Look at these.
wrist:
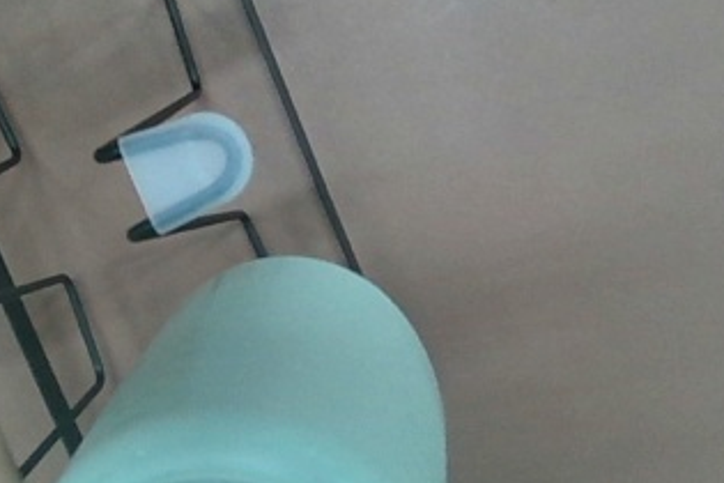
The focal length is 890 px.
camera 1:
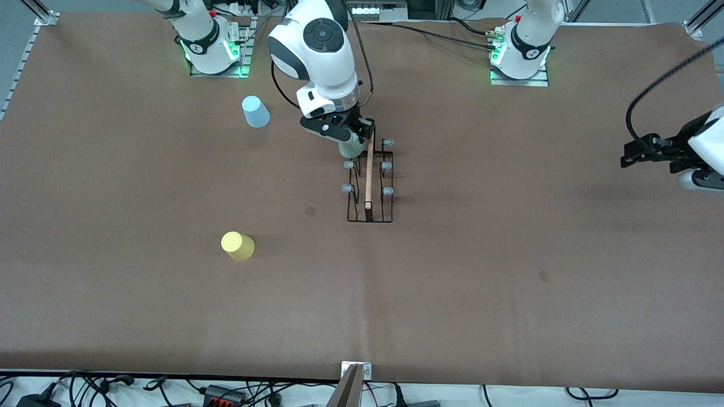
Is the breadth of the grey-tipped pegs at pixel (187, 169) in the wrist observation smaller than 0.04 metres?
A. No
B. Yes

B. Yes

